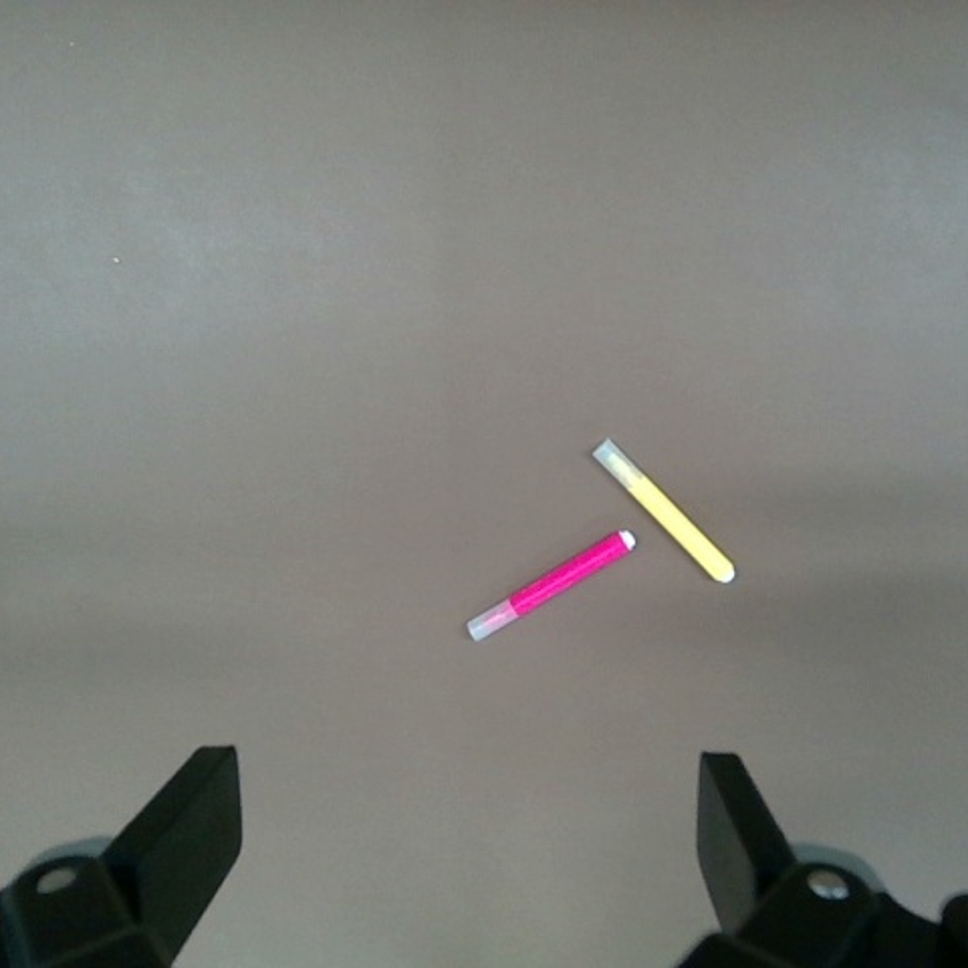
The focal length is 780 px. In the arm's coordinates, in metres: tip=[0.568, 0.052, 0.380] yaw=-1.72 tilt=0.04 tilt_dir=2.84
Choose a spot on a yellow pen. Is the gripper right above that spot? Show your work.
Yellow pen: at (632, 478)
Going straight down, the gripper lands at: (509, 484)
Error right in the picture ≈ 0.084 m
Error up in the picture ≈ 0.004 m
Picture right, in the arm's axes = (cos(yaw), sin(yaw)) = (cos(-1.72), sin(-1.72)) = (-0.149, -0.989)
Picture up, in the arm's axes = (-sin(yaw), cos(yaw)) = (0.989, -0.149)
Move = error right × picture right + error up × picture up = 0.084 × (-0.149, -0.989) + 0.004 × (0.989, -0.149) = (-0.009, -0.084) m
New position = tip + move = (0.568, 0.052) + (-0.009, -0.084) = (0.559, -0.032) m
Distance to move = √((-0.009)² + (-0.084)²) = 0.084 m
Lined up (within 0.02 m)? 0.084 ≥ 0.02, so no
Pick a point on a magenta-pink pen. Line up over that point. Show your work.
Magenta-pink pen: at (618, 543)
Going straight down, the gripper lands at: (509, 484)
Error right in the picture ≈ 0.075 m
Error up in the picture ≈ -0.042 m
Picture right, in the arm's axes = (cos(yaw), sin(yaw)) = (cos(-1.72), sin(-1.72)) = (-0.149, -0.989)
Picture up, in the arm's axes = (-sin(yaw), cos(yaw)) = (0.989, -0.149)
Move = error right × picture right + error up × picture up = 0.075 × (-0.149, -0.989) + (-0.042) × (0.989, -0.149) = (-0.053, -0.068) m
New position = tip + move = (0.568, 0.052) + (-0.053, -0.068) = (0.515, -0.016) m
Distance to move = √((-0.053)² + (-0.068)²) = 0.086 m
Lined up before moving (within 0.02 m)? 0.086 ≥ 0.02, so no
